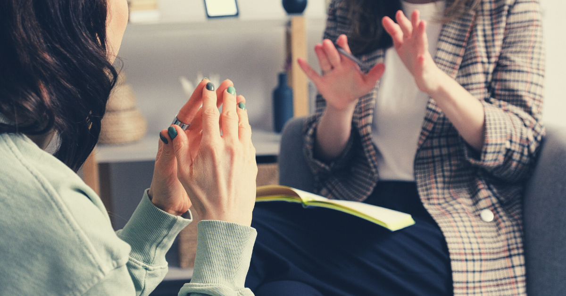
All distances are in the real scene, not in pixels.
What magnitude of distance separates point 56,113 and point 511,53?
0.89m

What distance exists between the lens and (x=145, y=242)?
60cm

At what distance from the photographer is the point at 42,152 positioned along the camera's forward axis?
41cm

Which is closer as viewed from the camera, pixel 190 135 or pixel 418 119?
pixel 190 135

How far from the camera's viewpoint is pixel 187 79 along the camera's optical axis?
190 centimetres

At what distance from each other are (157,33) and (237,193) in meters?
1.51

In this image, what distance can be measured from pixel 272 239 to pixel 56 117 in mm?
488

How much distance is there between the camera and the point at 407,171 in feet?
3.18

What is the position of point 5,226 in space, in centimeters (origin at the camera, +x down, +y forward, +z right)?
(7, 38, -25)

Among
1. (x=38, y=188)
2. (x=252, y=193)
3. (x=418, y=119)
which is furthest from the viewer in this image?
(x=418, y=119)

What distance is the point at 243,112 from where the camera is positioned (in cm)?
57

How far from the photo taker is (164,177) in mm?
611

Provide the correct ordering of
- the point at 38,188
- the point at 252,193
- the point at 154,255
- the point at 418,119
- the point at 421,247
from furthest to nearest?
the point at 418,119 → the point at 421,247 → the point at 154,255 → the point at 252,193 → the point at 38,188

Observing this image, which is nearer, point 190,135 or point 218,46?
point 190,135

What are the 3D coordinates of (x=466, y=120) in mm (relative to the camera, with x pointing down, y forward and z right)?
(-55, 844, 375)

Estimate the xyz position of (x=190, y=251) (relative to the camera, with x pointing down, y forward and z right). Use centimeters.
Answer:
(39, 156, -35)

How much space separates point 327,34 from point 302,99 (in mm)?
477

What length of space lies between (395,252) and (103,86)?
1.87 ft

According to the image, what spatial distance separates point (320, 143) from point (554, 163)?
506 millimetres

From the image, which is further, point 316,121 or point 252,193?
point 316,121

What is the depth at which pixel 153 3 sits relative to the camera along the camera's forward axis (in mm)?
1670

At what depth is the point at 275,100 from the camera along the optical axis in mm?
1702

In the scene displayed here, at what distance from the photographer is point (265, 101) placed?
194cm
